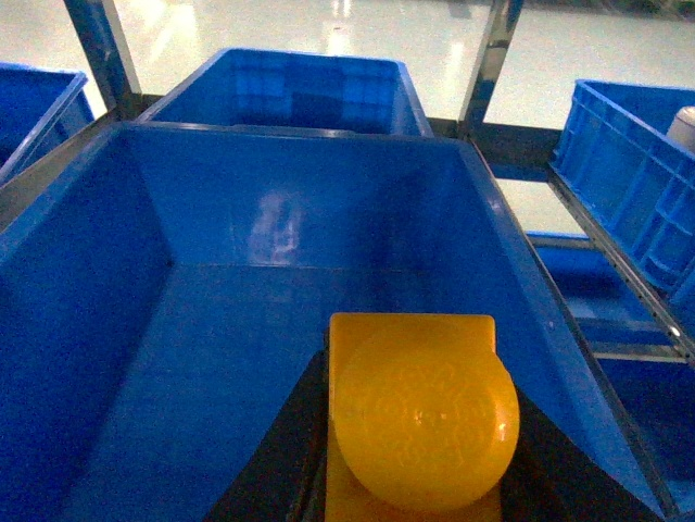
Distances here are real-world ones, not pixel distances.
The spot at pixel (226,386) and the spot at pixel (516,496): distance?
Straight line: 36.5cm.

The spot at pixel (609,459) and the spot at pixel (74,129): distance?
Straight line: 103.5cm.

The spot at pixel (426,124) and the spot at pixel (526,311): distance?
Straight line: 35.2cm.

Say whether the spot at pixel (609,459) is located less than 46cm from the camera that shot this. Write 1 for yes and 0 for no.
1

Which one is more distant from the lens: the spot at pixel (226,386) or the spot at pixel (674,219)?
The spot at pixel (674,219), I'd say.

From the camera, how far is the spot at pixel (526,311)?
27.4cm or so.

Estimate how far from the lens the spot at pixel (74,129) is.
It's about 88.0cm away.

